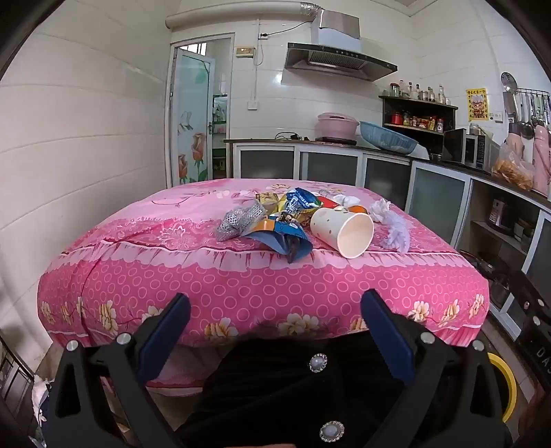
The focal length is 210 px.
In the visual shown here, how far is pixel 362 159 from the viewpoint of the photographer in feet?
4.47

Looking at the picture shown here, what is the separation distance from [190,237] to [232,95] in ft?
6.02

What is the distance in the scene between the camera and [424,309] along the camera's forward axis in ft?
0.74

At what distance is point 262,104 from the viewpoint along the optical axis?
168.6 centimetres

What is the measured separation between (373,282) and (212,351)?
9.21 inches

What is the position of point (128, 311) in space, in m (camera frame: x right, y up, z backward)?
(-0.182, -0.096, -0.203)

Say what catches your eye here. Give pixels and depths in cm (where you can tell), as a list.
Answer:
- pink-clothed counter (241,286): 24.2 cm
- paper cup (343,230): 27.6 cm
- blue wrapper (282,238): 26.9 cm
- silver mesh wad (238,221)

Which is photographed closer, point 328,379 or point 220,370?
point 328,379

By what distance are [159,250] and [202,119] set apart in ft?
7.88

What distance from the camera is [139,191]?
1.52 m

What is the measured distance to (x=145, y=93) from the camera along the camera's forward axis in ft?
4.22

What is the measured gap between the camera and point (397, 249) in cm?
31.8

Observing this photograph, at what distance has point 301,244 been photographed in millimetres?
268

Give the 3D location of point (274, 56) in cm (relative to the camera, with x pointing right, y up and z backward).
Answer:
(-1.1, 166.9, -147.2)

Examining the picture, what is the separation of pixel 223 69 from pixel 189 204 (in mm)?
2593

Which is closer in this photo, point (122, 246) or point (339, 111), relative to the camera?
point (122, 246)

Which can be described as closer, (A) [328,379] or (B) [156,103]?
(A) [328,379]

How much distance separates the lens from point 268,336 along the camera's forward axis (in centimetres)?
22.2
